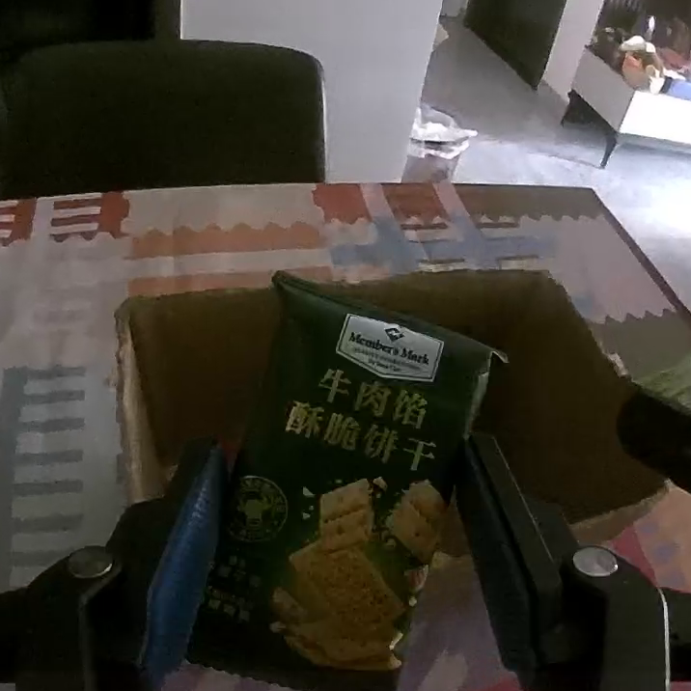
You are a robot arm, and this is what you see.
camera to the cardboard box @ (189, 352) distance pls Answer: Maybe 299 mm.
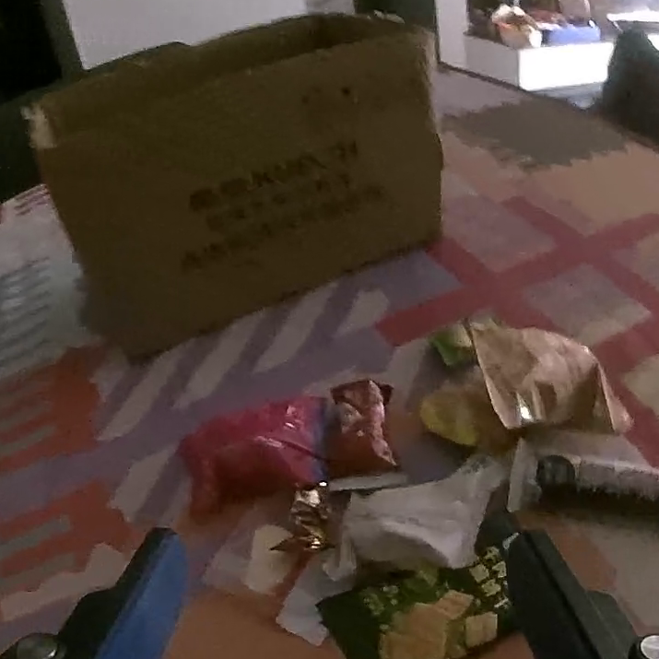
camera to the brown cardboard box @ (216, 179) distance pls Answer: Maybe 285 mm.
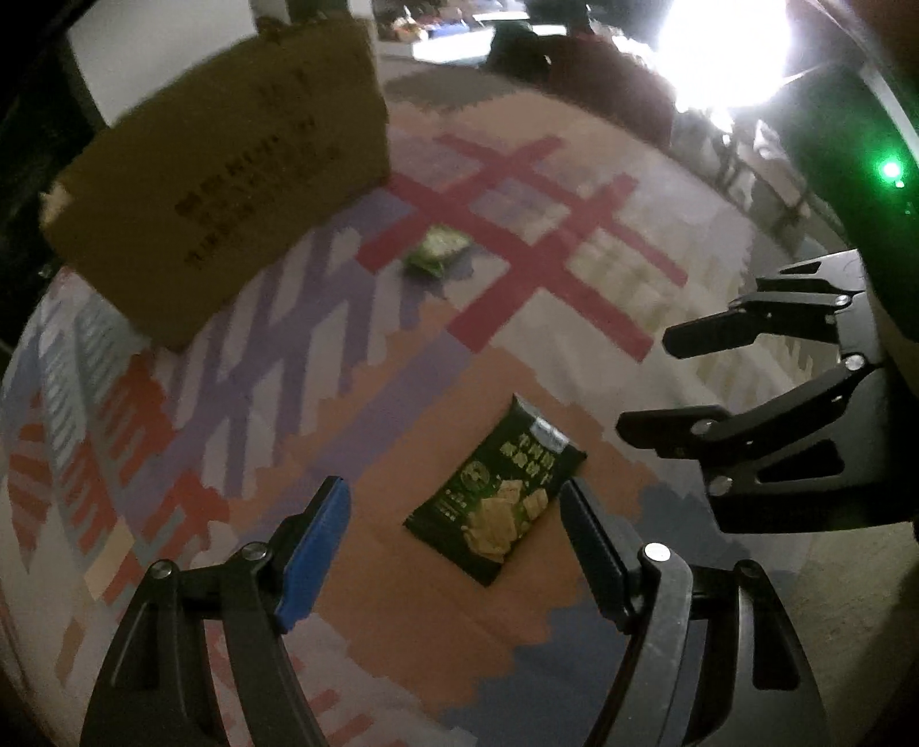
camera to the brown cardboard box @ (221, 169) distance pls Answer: Maybe 140 mm.
